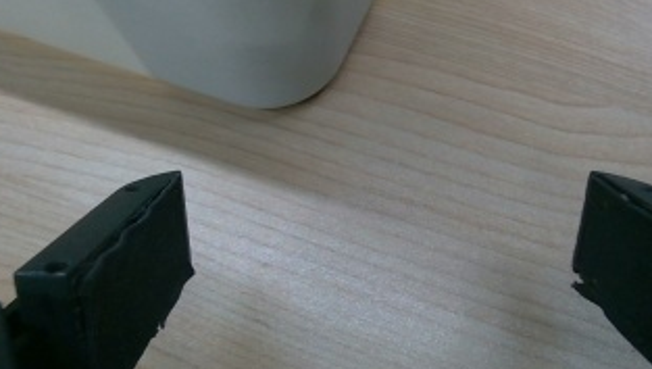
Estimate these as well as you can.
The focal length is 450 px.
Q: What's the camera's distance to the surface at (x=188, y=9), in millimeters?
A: 108 mm.
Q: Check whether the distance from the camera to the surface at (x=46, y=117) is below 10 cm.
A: No.
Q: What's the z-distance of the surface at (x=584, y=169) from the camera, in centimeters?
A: 12.9 cm.
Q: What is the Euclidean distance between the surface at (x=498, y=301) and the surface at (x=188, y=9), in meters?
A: 0.106 m.
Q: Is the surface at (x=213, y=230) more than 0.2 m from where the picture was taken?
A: No.
